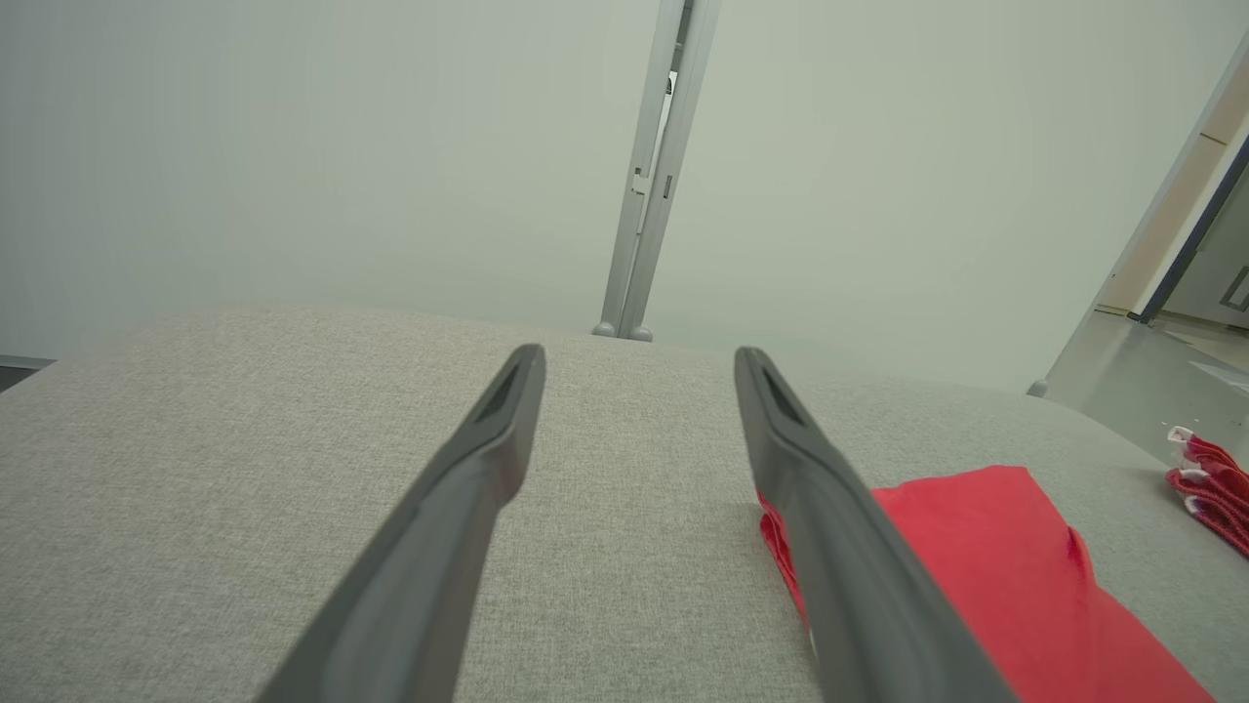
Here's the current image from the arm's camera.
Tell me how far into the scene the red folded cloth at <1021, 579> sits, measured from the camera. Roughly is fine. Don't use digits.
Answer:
Two hundred forty millimetres.
